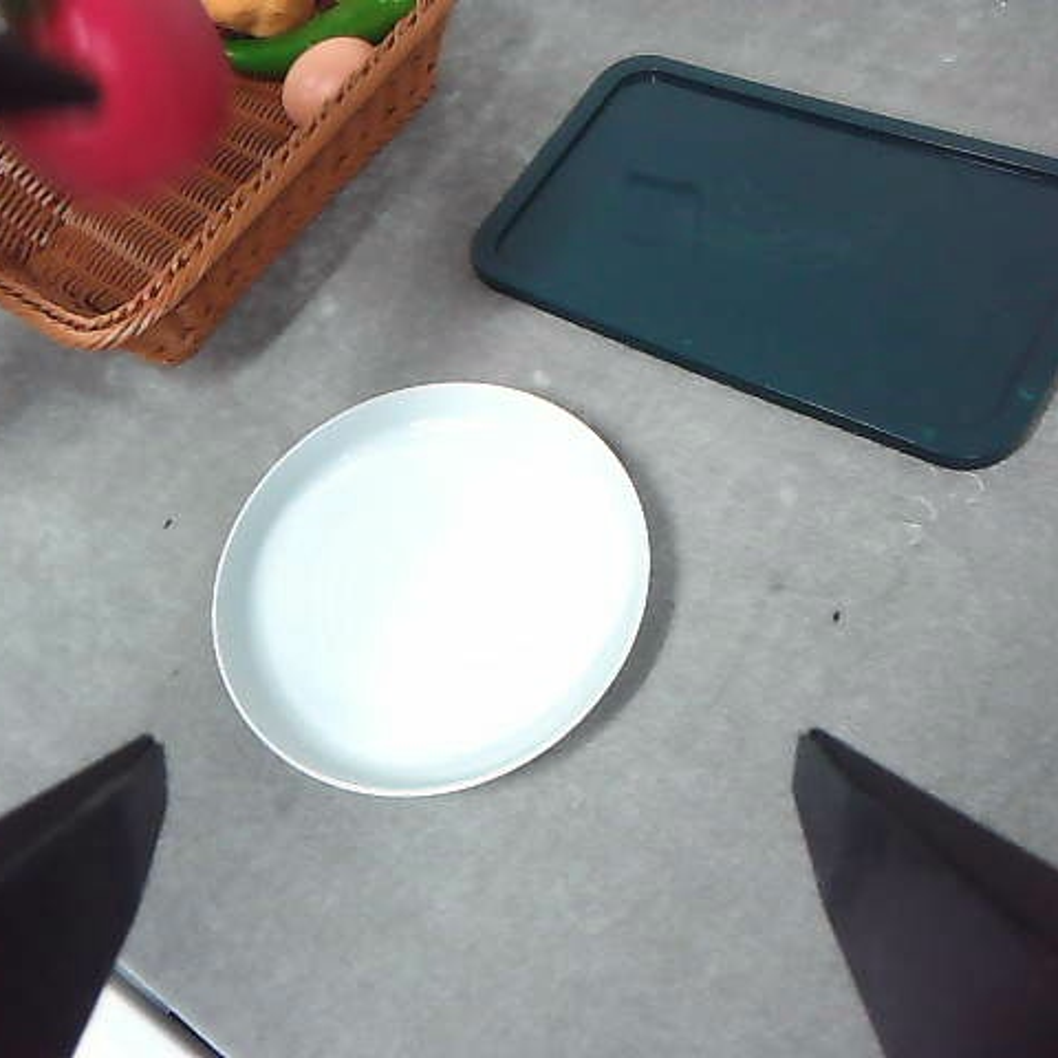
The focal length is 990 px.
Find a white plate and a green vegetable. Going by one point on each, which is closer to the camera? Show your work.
White plate: at (430, 589), depth ≈ 41.9 cm
Green vegetable: at (250, 65), depth ≈ 57.2 cm
Compare the depths: 41.9 < 57.2
Answer: white plate
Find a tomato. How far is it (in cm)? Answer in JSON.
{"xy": [150, 54], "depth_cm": 28.2}
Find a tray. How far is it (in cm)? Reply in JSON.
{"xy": [891, 276], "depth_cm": 43.5}
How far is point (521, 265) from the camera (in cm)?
48.7
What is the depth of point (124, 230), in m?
0.560
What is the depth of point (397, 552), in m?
0.430
